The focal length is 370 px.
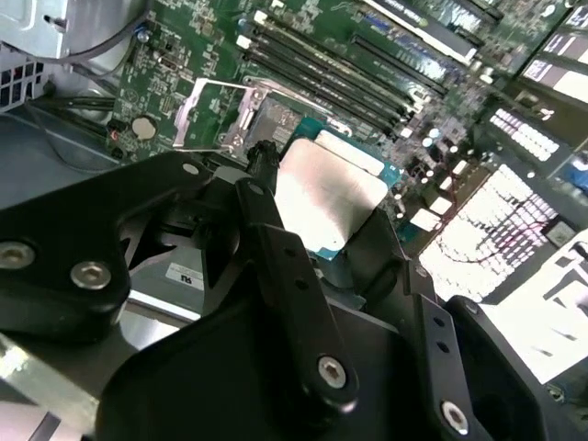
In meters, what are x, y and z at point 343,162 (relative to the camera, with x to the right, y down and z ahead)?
(0.019, -0.021, 0.139)

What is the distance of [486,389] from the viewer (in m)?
0.10

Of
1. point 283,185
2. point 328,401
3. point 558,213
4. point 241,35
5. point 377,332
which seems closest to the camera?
point 328,401

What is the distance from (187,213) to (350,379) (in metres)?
0.06

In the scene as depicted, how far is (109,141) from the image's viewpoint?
332mm

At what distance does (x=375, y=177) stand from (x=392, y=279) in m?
0.04

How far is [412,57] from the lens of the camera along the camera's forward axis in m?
0.29

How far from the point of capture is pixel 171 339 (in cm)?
6.7

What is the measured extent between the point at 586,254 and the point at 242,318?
21.5cm

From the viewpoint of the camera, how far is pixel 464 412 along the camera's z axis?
0.232 ft

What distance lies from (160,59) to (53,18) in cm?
9.2

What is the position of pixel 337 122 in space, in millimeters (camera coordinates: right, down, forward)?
(39, -83, 317)

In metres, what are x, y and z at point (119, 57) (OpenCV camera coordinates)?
(-0.146, -0.135, 0.304)

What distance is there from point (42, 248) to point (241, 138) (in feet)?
0.88

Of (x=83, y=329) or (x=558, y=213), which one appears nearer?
(x=83, y=329)

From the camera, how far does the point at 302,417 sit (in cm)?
6.0

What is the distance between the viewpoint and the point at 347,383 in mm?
64

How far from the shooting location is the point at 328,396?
5.9cm

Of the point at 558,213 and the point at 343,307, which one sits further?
the point at 558,213

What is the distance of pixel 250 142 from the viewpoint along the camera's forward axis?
1.072 feet

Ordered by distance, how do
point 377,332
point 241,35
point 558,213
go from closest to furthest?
point 377,332, point 558,213, point 241,35

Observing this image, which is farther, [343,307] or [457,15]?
[457,15]

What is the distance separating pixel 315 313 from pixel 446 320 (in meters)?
0.04
